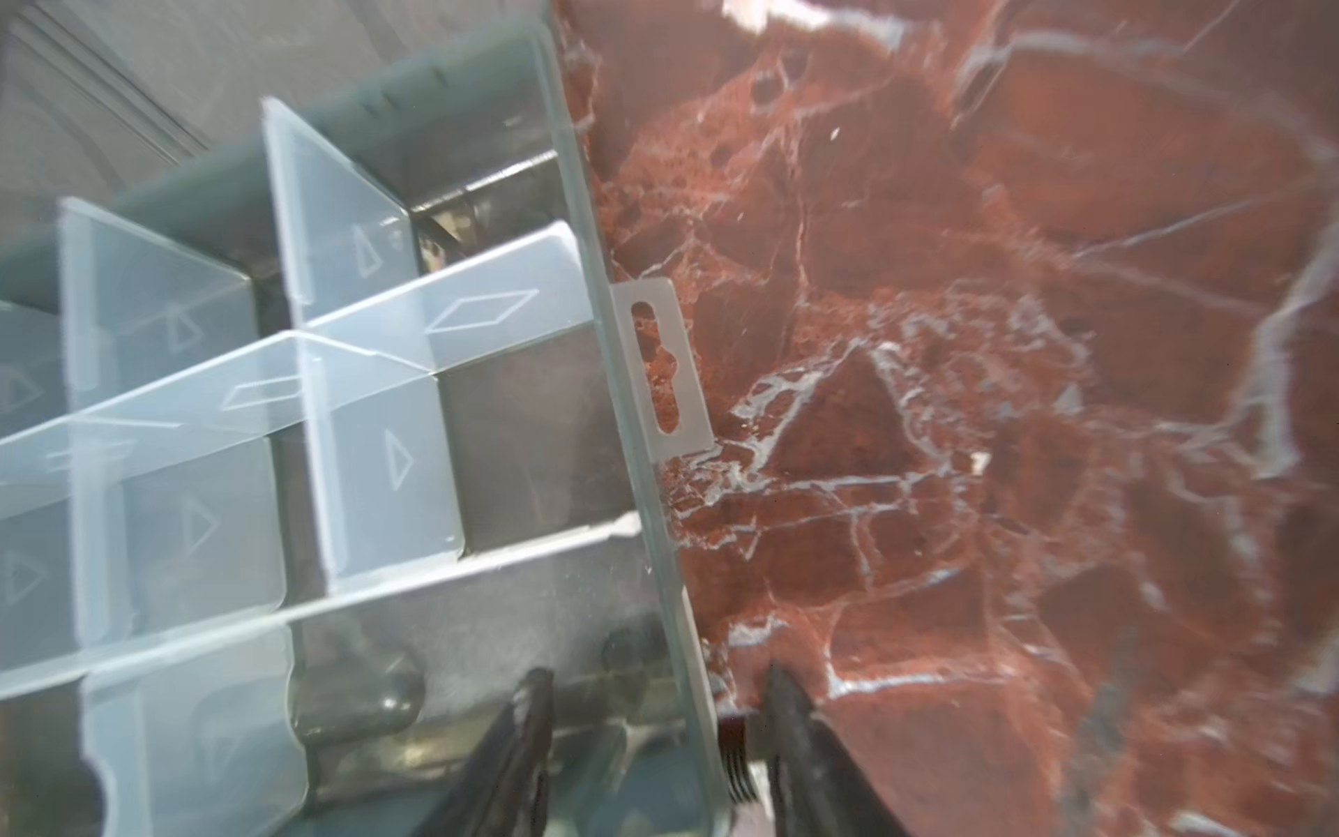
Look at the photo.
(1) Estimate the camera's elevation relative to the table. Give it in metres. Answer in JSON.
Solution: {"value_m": 0.155}
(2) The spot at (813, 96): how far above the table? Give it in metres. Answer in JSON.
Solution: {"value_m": 0.000}
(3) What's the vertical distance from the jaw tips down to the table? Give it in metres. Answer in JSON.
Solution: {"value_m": 0.057}
